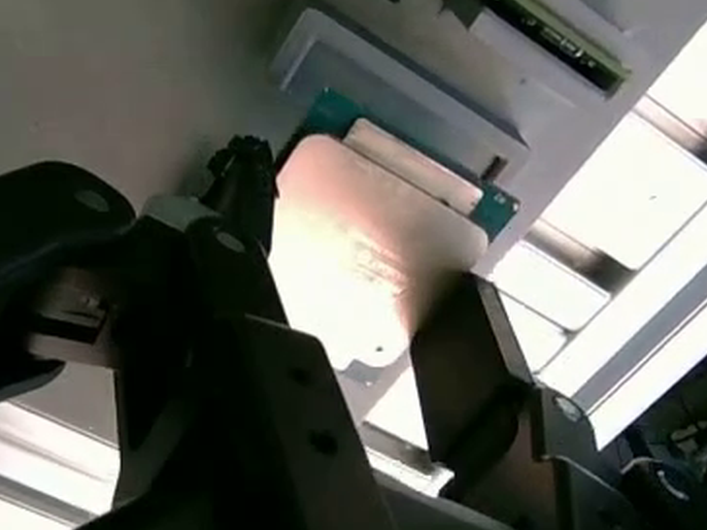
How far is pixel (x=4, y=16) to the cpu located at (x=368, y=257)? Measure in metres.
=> ~0.092m
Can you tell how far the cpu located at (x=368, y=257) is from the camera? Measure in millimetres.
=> ~153mm
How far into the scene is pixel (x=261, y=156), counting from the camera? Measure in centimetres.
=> ~14.5cm
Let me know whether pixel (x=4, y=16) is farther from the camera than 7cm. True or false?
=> true
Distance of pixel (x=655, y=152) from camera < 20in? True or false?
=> true
